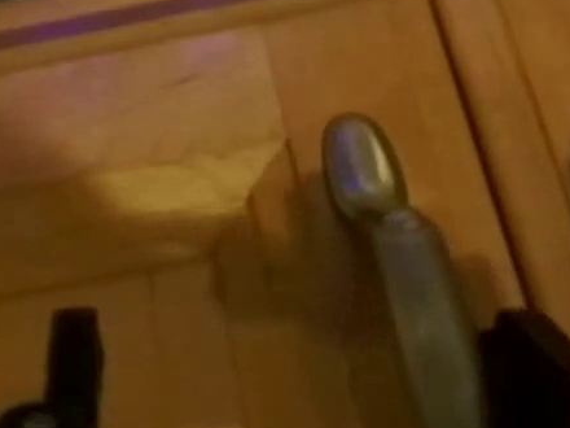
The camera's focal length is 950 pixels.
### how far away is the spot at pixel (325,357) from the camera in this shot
19cm

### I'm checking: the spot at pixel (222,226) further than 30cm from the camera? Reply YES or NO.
NO

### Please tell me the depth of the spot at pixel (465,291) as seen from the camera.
19cm

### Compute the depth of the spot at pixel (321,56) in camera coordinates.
21cm

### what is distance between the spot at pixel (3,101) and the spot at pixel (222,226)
6cm

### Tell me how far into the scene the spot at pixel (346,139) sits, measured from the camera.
19cm

